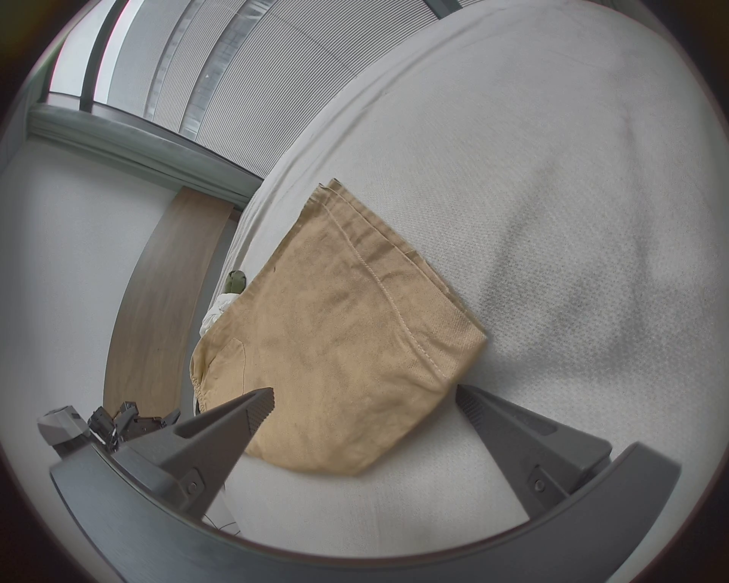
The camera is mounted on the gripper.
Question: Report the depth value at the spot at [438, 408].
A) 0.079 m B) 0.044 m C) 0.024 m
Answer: A

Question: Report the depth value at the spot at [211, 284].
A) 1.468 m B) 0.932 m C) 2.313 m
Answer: B

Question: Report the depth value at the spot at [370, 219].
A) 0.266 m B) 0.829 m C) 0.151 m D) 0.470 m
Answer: C

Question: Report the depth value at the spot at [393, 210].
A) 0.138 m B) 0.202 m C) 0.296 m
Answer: A

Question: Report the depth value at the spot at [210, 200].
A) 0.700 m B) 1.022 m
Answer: B

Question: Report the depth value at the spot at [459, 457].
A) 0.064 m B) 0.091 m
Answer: A

